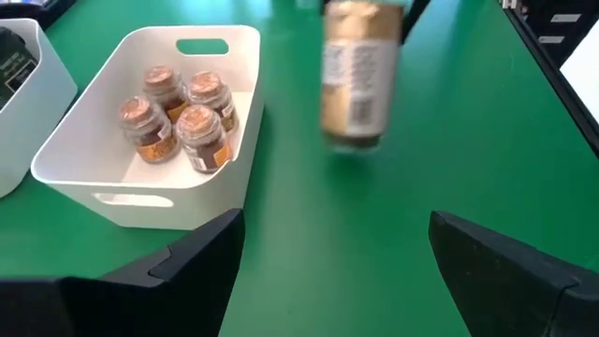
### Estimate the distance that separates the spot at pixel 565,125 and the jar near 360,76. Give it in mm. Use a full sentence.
The distance from the spot at pixel 565,125 to the jar near 360,76 is 256 millimeters.

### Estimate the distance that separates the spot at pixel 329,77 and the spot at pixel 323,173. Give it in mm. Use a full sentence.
The distance from the spot at pixel 329,77 to the spot at pixel 323,173 is 97 millimeters.

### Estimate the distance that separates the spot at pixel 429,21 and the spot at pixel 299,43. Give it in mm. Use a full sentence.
The distance from the spot at pixel 429,21 to the spot at pixel 299,43 is 200 millimeters.

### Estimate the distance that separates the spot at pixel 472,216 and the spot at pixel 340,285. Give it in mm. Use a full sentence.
The distance from the spot at pixel 472,216 to the spot at pixel 340,285 is 131 millimeters.

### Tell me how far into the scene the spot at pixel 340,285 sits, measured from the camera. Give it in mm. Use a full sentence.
The distance between the lens and the spot at pixel 340,285 is 231 millimeters.

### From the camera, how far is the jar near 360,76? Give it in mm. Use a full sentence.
The camera is separated from the jar near 360,76 by 220 millimeters.

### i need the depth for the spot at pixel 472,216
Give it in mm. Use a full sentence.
The depth of the spot at pixel 472,216 is 260 millimeters.

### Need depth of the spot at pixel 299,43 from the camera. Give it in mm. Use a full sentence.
The distance between the camera and the spot at pixel 299,43 comes out to 430 millimeters.

